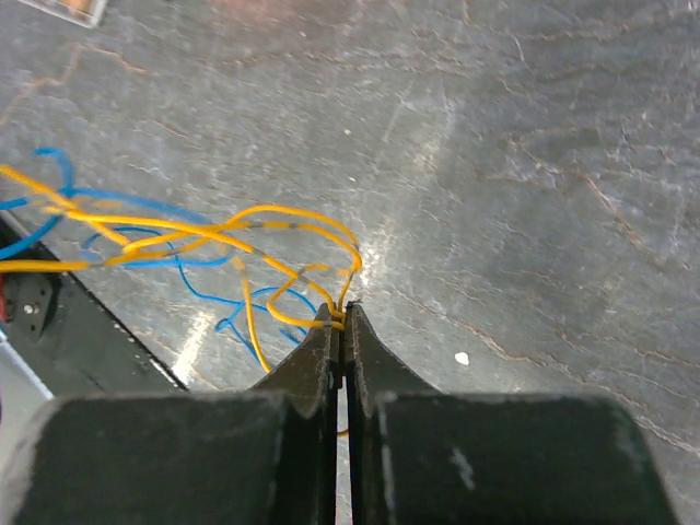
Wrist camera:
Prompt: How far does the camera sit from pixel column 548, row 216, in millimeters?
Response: 196 mm

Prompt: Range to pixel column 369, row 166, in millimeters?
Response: 232 mm

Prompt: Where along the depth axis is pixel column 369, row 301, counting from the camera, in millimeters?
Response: 241 mm

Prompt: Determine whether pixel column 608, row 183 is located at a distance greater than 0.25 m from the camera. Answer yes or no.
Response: No

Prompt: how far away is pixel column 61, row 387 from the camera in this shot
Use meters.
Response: 0.383 m

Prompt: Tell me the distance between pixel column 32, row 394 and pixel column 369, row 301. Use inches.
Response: 14.9 in

